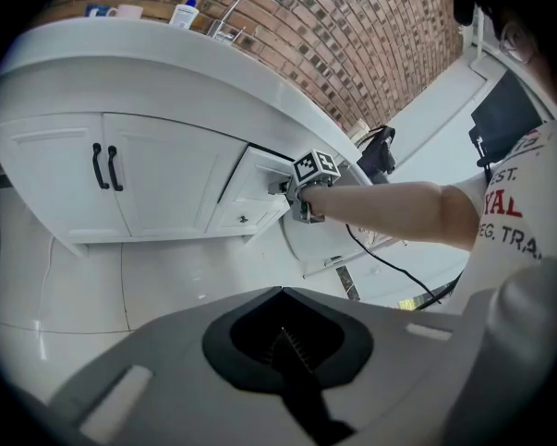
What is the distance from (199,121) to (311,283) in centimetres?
116.5

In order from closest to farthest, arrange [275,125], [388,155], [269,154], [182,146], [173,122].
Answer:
[173,122] → [182,146] → [275,125] → [269,154] → [388,155]

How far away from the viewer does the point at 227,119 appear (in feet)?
0.730

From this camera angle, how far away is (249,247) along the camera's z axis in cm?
88.6

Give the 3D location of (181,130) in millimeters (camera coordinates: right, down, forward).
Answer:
(-183, -173, 201)

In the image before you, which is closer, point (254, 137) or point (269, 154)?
point (254, 137)

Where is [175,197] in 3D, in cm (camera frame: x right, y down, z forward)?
(-28.3, -7.0, 33.1)

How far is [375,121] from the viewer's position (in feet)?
3.130

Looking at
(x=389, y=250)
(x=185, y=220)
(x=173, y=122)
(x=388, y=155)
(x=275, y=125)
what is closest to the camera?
(x=173, y=122)

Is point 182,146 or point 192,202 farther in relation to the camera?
point 192,202

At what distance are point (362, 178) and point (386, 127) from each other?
48.6 cm

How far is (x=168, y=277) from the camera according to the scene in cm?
51.7

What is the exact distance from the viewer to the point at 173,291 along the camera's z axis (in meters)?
0.503

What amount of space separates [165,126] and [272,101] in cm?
19.8

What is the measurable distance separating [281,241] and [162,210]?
84.9 cm

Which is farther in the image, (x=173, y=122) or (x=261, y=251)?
(x=261, y=251)

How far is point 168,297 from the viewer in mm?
478

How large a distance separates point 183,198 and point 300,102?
37.8 cm

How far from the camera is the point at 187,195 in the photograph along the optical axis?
1.132 feet

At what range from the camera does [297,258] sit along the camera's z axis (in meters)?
1.102

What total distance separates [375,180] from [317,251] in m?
0.618

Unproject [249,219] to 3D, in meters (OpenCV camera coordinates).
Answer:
(-0.127, -0.016, 0.611)

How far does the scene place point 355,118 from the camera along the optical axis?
2.875ft
